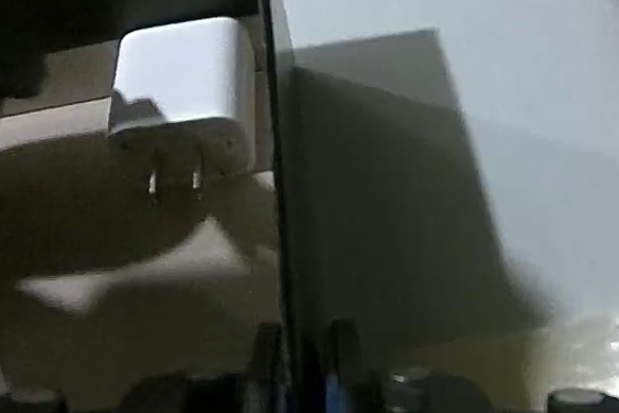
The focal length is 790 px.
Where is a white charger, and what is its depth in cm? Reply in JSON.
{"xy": [178, 123], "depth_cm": 21.5}
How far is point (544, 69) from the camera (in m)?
0.247
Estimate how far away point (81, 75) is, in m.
0.255
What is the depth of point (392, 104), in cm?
24.7
